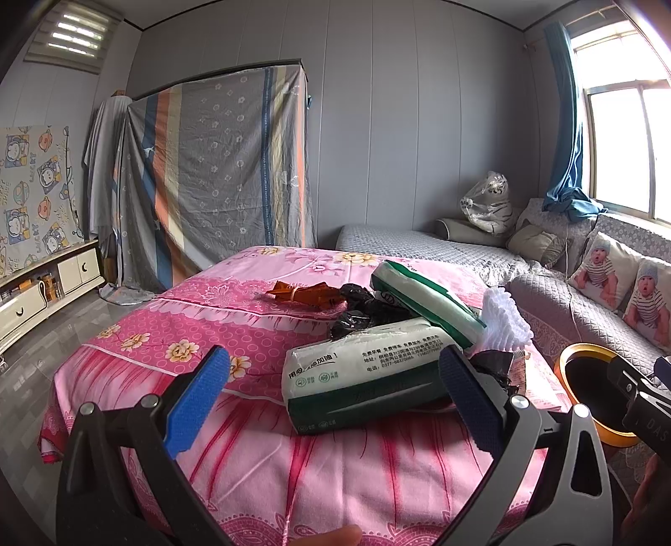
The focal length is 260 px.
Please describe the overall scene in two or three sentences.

A room with grey panelled walls contains a large surface covered by a pink floral cloth, on which packages and plastic bags have been placed. Behind it stands a tall piece of furniture draped with a striped grey cloth, and a quilted grey sofa with cushions lies beneath a bright window on the right. The two jaws of a gripper extend into the foreground.

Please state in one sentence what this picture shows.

The picture shows a gripper's view of a room in which white and green packages and crumpled plastic bags rest on a surface covered with a pink floral cloth.

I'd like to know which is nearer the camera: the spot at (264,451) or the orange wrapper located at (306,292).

The spot at (264,451) is nearer the lens.

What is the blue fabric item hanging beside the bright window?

A curtain.

